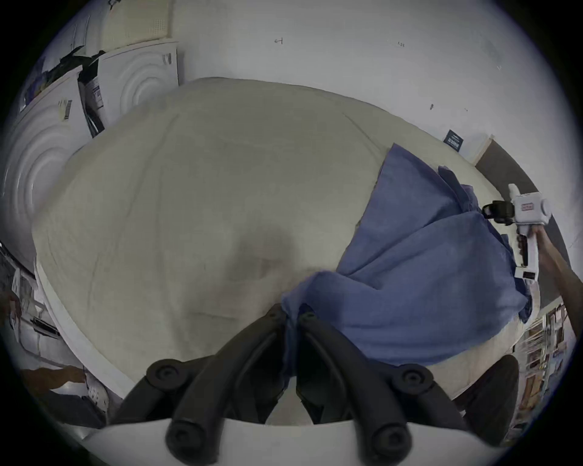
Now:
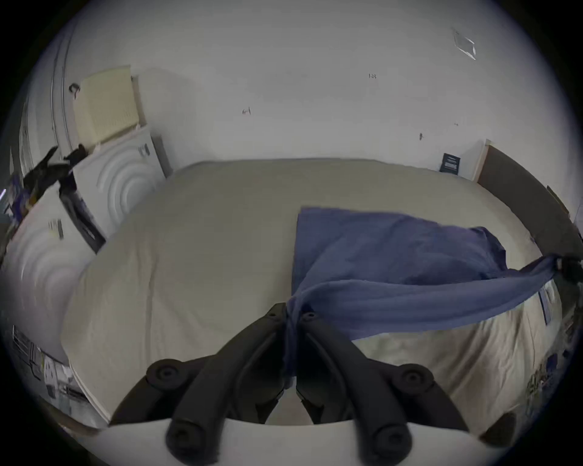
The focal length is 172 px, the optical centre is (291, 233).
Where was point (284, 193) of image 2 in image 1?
[307, 98]
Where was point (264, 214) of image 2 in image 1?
[291, 101]
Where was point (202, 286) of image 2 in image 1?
[231, 122]
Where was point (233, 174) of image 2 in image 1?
[256, 84]
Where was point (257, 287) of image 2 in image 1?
[290, 126]
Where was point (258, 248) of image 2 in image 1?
[288, 112]
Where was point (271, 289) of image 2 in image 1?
[303, 129]
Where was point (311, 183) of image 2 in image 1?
[331, 101]
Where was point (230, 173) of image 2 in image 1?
[253, 83]
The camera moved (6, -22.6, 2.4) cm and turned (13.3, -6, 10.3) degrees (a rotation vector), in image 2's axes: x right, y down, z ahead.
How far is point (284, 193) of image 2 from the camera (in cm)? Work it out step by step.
Same point in image 1: (307, 98)
Lens distortion: too large to triangulate
Depth by eye: about 54.4 cm
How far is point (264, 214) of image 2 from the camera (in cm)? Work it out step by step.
Same point in image 1: (291, 101)
Lens distortion: too large to triangulate
Depth by eye: about 46.1 cm
